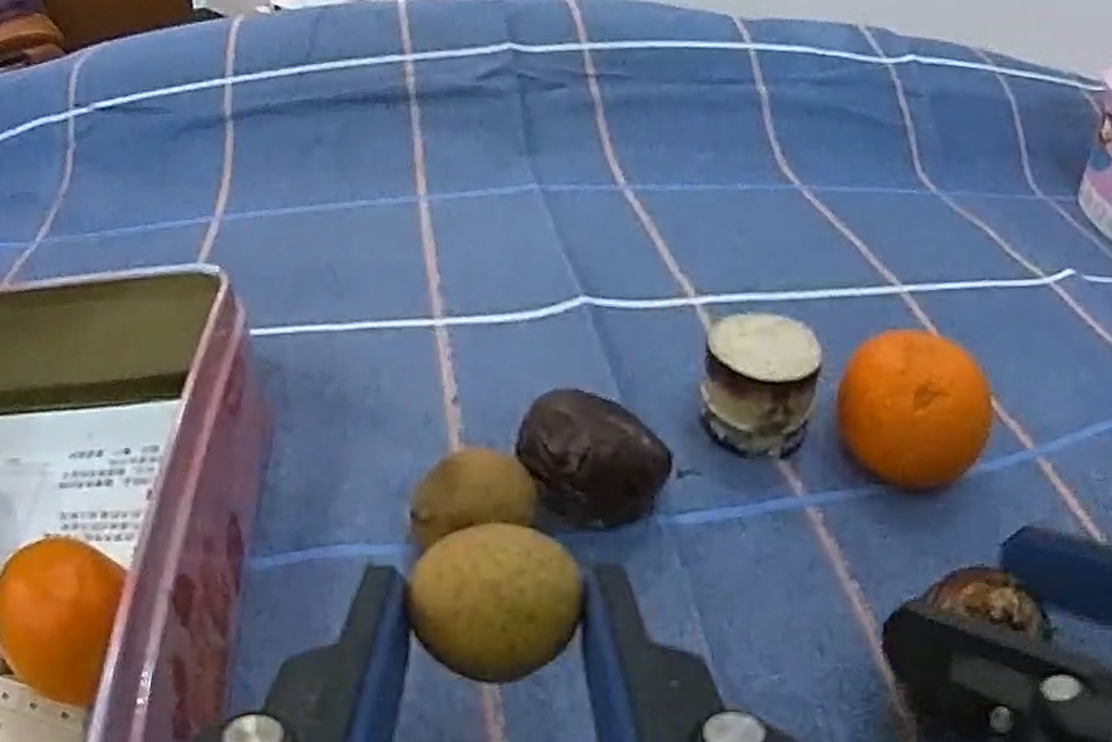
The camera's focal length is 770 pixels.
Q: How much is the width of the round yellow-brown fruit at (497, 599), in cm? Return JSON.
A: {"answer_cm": 2.6}
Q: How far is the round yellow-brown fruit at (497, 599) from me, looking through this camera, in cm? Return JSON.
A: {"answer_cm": 10.8}
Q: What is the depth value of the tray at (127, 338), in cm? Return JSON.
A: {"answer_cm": 19.8}
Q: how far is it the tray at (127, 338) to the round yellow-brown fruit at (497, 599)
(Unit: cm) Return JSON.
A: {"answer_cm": 14.4}
